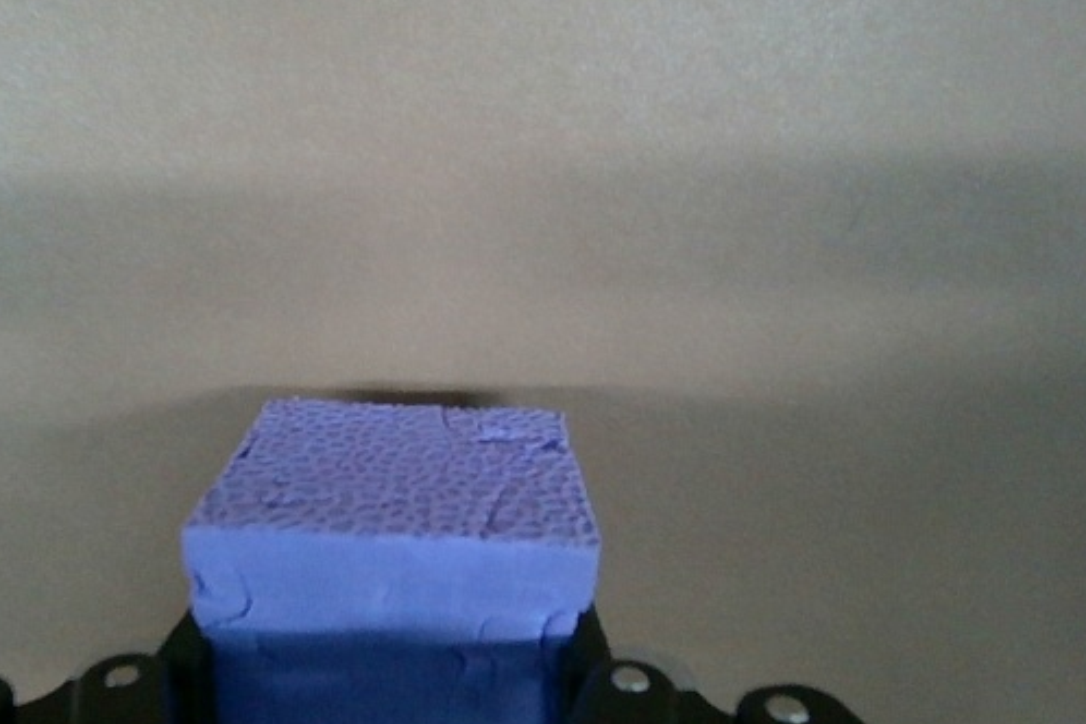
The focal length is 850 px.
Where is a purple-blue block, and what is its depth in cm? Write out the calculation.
Location: (391, 559)
Edge pixels: (195, 611), (586, 607)
Span in the image = sqrt((586 - 195)^2 + (611 - 607)^2) = 391 px
Actual span: about 5.8 cm
Depth = focal length * actual span / span in the image = 850 * 5.8 / 391 = 12.6 cm
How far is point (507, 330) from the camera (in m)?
0.20
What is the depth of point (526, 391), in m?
0.20
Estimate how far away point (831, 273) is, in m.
0.20
